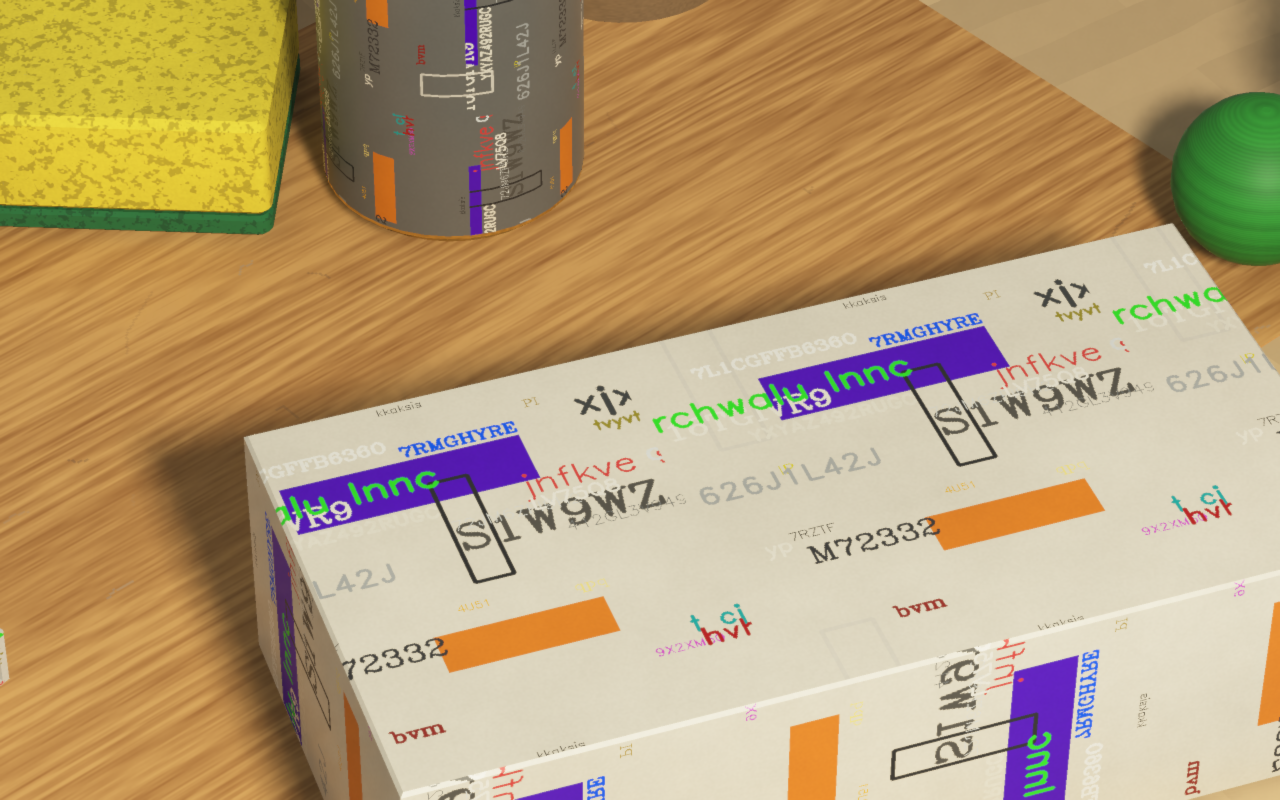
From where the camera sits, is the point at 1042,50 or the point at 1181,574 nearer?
the point at 1181,574

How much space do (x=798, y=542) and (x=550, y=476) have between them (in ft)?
0.18

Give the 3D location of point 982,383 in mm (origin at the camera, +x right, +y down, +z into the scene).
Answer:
(75, -4, 972)

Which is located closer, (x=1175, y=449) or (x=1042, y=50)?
(x=1175, y=449)

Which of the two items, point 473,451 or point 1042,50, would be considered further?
point 1042,50

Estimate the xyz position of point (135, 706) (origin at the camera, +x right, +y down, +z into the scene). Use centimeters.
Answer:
(-11.2, 6.8, 98.7)

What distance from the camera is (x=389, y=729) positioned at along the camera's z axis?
89.3 centimetres

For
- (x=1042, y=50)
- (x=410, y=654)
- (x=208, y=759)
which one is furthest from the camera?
(x=1042, y=50)

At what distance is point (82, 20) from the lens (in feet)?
3.67

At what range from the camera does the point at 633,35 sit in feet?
3.85

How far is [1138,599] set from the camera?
3.024ft

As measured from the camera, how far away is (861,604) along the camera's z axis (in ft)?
3.02

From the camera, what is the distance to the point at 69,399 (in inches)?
41.89

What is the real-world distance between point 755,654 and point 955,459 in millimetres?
74

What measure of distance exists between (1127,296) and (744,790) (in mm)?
158

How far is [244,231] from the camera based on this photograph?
110.9 cm

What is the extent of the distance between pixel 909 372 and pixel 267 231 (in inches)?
8.12

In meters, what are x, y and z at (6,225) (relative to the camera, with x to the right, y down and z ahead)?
(-0.158, -0.044, 1.111)

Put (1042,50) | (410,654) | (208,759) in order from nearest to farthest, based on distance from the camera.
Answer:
1. (410,654)
2. (208,759)
3. (1042,50)

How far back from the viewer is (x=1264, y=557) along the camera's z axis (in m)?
0.93

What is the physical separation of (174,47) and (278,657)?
7.82 inches

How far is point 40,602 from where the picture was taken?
39.83 inches

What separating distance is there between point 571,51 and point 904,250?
0.10 m
